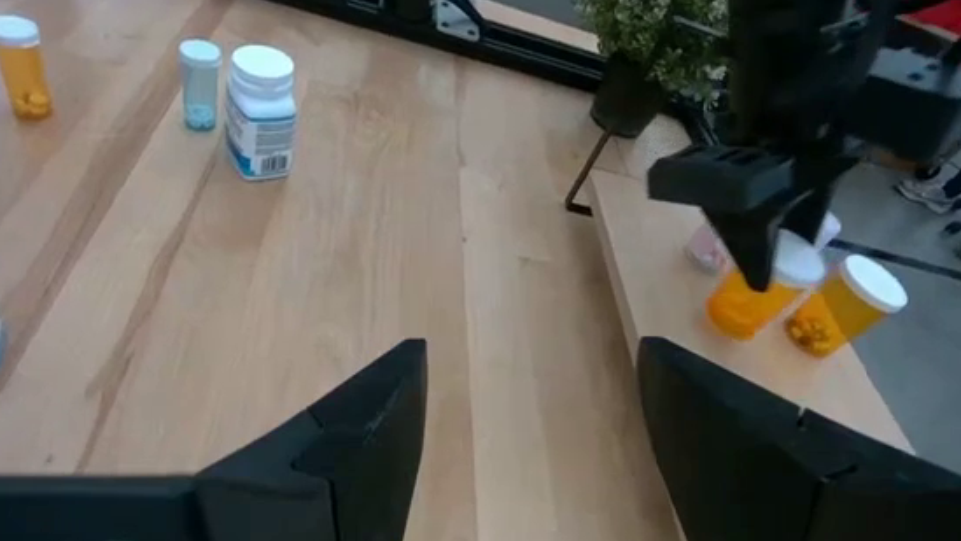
In the picture from the camera on the wrist, what's the up/down difference between the small orange pill bottle at pixel <9, 30> and the gripper's direction line, in cm? Reply in plain English. -> Offset is 6.7 centimeters up.
My fingers vs the small orange pill bottle at pixel <9, 30>: how far apart, left to right, in cm? Reply in plain English. -> 29.7 centimeters left, approximately.
Along the approach direction, how far is the small orange pill bottle at pixel <9, 30> past the fingertips, in cm? Reply in plain English. -> Still 27.4 centimeters.
